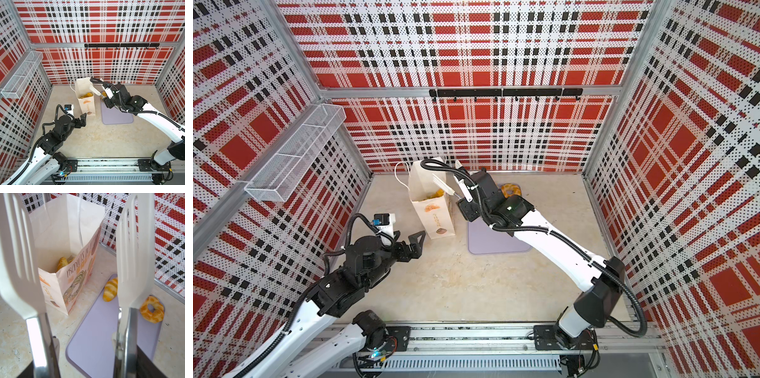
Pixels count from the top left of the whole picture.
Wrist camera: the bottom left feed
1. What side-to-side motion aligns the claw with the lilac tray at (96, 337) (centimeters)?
Centering the tool tip on the lilac tray at (96, 337) calls for a sideways translation of 2.8 centimeters to the right.
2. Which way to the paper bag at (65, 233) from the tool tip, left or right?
Horizontally, the paper bag at (65, 233) is offset from the gripper to the left.
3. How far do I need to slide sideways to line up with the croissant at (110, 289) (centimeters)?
The left-right offset of the croissant at (110, 289) with respect to the end effector is 9.0 centimeters to the right.
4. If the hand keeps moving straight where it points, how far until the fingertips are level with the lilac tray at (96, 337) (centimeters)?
Ignoring sideways offset, the lilac tray at (96, 337) is ahead of the fingertips along the approach axis by 18.6 centimeters.
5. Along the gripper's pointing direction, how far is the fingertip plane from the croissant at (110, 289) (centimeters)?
The remaining forward travel before the fingers are even with the croissant at (110, 289) is 29.9 centimeters.
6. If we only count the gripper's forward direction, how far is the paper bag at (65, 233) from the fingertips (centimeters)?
The forward offset of the paper bag at (65, 233) from the gripper's fingertips along the tool axis is 31.9 centimeters.
